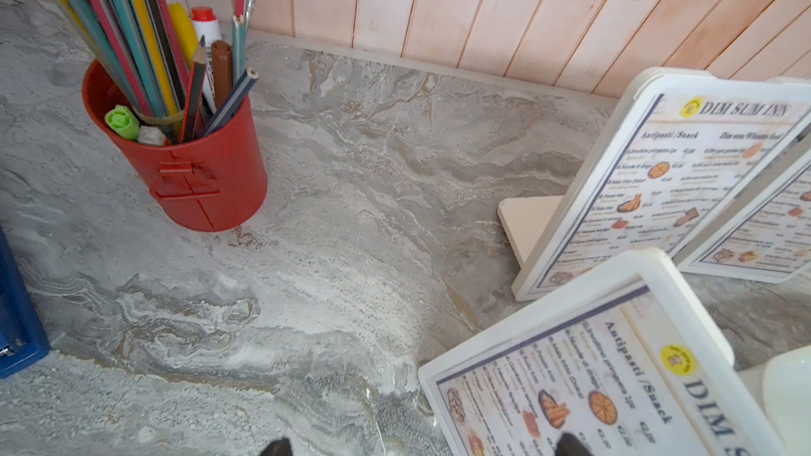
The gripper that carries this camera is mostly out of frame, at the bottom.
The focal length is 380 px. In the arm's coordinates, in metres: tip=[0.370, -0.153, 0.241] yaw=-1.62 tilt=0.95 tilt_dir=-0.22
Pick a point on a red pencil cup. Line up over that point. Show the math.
Red pencil cup: at (196, 173)
Going straight down, the gripper lands at: (353, 441)
Error right in the picture: about -0.125 m
Error up in the picture: about 0.153 m
Picture right, in the arm's axes = (cos(yaw), sin(yaw)) = (cos(-1.62), sin(-1.62)) = (-0.049, -0.999)
Picture up, in the arm's axes = (-sin(yaw), cos(yaw)) = (0.999, -0.049)
Move = error right * picture right + error up * picture up = -0.125 * (-0.049, -0.999) + 0.153 * (0.999, -0.049) = (0.159, 0.117) m
Goal = tip + move = (0.370, -0.153) + (0.159, 0.117) = (0.529, -0.036) m
Length of the move = sqrt(0.159^2 + 0.117^2) = 0.197 m
Lined up to begin with (within 0.02 m)? 0.197 >= 0.02, so no
